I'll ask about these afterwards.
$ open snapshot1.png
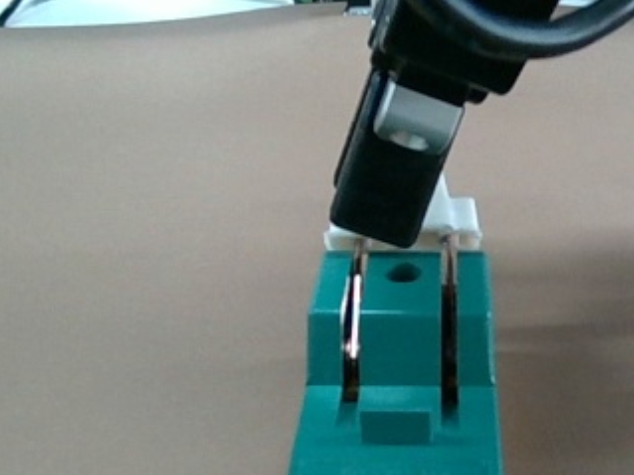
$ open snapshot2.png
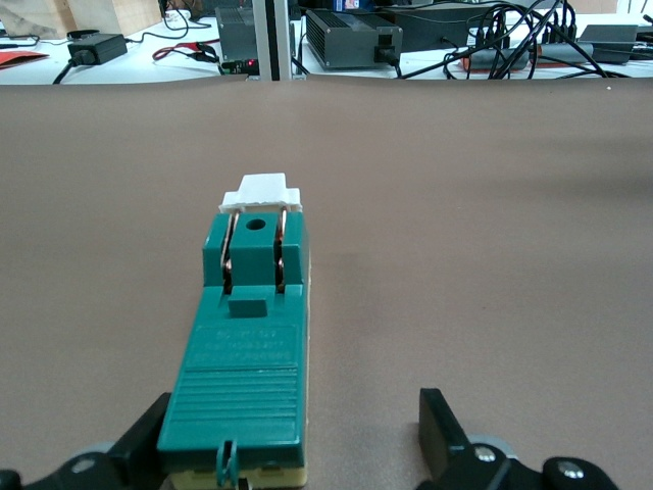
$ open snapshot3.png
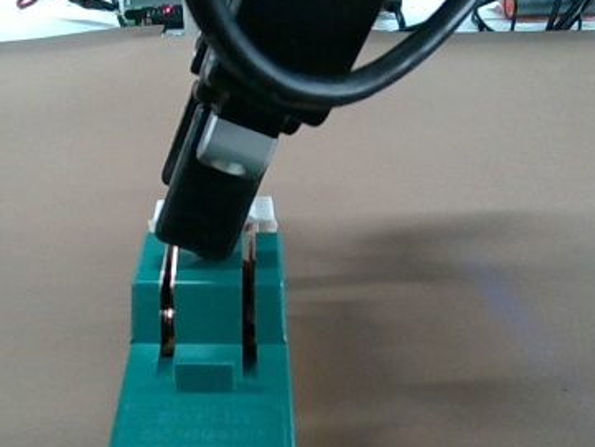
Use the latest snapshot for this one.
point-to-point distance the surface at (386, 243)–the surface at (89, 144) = 0.187 m
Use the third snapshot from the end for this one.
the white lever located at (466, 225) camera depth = 0.195 m
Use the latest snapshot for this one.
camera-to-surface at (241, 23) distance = 0.133 m
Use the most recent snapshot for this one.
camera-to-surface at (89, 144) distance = 0.361 m
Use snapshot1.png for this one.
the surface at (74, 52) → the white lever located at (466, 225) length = 0.418 m
